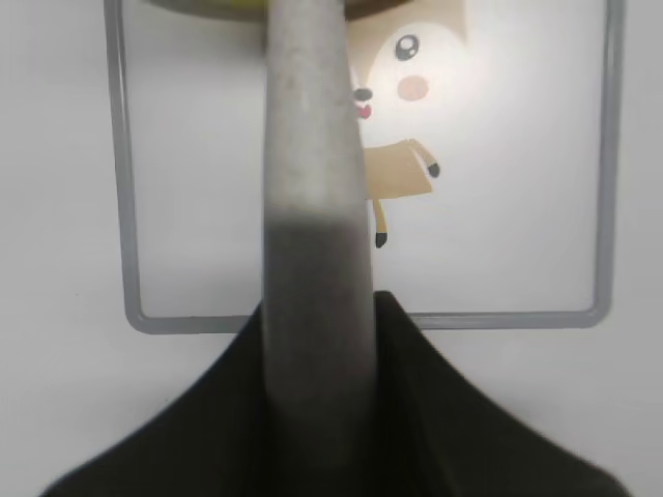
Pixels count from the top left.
Need to know the nearer one: point (x=6, y=407) or point (x=620, y=60).
=> point (x=620, y=60)
I'm trying to figure out if point (x=212, y=173) or point (x=486, y=444) is closer to the camera. Which?
=> Point (x=486, y=444), by the look of it.
What's the as-the-crow-flies distance from point (x=165, y=78) to point (x=601, y=97)?
=> Approximately 7.4 inches.
